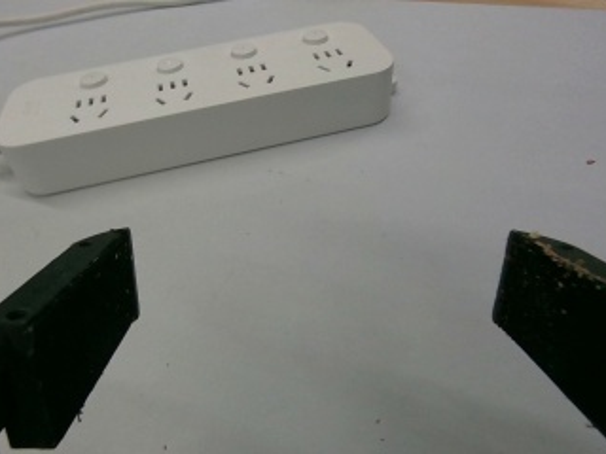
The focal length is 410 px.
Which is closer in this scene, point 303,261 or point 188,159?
point 303,261

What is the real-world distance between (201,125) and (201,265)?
73 mm

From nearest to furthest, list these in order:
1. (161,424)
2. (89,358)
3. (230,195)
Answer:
(89,358)
(161,424)
(230,195)

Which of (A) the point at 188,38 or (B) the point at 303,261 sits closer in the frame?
(B) the point at 303,261

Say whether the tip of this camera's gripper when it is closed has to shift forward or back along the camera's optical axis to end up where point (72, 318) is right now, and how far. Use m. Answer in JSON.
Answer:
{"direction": "back", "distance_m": 0.046}

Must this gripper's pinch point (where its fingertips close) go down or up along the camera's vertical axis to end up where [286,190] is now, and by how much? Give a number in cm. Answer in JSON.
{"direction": "up", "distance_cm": 2.4}

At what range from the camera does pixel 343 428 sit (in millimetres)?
124

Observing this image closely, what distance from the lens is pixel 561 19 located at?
1.035 feet

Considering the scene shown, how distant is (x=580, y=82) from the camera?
0.840ft

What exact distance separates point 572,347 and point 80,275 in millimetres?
93

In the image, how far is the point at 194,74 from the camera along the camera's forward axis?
21.4 centimetres

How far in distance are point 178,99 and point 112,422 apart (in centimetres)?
14.4

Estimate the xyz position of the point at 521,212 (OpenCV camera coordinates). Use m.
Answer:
(0.093, -0.006, 0.182)

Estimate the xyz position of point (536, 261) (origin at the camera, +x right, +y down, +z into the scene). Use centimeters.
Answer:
(4.9, 0.7, 9.0)

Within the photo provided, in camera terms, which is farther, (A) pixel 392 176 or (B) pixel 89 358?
(A) pixel 392 176

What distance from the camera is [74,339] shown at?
68mm

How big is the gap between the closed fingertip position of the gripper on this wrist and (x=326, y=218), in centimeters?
7.2

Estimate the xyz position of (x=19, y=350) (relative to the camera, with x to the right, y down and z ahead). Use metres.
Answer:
(-0.041, 0.018, 0.057)

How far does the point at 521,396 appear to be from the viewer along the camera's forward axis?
0.13 meters

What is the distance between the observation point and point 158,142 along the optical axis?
0.20 m

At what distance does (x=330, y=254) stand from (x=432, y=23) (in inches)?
9.54

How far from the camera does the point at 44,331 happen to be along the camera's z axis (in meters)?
0.06

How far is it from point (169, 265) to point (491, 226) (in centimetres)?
13.6

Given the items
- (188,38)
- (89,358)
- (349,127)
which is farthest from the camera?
(188,38)

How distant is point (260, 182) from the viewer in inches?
7.94

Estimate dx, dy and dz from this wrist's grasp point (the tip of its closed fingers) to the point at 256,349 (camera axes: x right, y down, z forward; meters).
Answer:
(-0.017, 0.036, 0.029)

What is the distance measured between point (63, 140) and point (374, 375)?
0.17m
